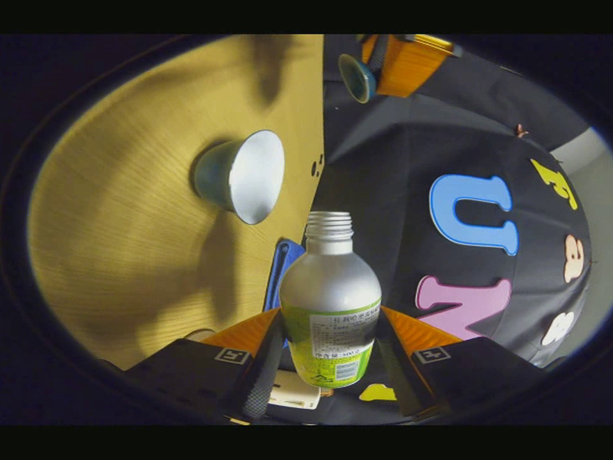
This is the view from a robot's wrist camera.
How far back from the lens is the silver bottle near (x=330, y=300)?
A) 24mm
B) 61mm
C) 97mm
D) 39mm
C) 97mm
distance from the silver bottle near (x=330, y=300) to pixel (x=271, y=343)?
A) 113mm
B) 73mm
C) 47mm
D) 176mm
C) 47mm
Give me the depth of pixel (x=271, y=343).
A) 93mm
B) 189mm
A) 93mm
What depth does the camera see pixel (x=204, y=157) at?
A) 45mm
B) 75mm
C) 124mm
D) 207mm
C) 124mm
